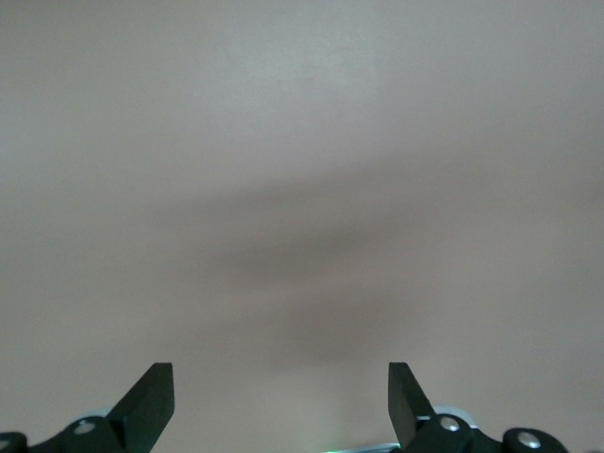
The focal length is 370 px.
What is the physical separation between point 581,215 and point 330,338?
442 millimetres

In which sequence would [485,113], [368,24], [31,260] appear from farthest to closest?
[31,260], [485,113], [368,24]

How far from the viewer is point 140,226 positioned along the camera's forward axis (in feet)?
1.812

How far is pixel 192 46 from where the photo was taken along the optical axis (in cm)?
48.6

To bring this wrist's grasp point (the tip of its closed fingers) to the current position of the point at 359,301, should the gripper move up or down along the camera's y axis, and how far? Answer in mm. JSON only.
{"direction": "down", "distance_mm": 53}

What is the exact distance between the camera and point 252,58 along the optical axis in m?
0.492

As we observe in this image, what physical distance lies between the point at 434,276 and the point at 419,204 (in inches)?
4.83

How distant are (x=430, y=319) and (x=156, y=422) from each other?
0.544 meters

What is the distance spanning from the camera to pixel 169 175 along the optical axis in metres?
0.532

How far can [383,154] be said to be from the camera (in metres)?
0.532

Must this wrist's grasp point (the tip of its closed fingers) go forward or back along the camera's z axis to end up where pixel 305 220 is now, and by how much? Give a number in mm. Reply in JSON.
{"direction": "forward", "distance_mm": 392}

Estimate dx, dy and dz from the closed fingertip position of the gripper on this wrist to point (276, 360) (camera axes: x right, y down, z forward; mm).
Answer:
(-37, 160, 458)

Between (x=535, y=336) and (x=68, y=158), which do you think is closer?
(x=68, y=158)

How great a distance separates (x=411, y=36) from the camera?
0.489 meters

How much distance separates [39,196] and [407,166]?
21.45 inches

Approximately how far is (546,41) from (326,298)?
1.582 feet

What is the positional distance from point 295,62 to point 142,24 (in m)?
0.206

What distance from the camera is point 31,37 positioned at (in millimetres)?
477

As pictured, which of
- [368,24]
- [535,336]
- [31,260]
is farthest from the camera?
[535,336]

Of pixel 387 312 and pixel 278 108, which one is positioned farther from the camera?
pixel 387 312

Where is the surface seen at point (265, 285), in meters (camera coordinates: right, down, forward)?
(-0.063, 0.087, 0.584)

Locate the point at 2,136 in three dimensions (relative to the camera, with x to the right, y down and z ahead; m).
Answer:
(-0.425, -0.133, 0.510)

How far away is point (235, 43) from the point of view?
0.486 metres

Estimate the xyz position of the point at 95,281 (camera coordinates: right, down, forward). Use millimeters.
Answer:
(-331, 81, 574)

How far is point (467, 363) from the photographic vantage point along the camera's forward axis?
634 mm

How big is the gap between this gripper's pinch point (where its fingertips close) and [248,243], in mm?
409
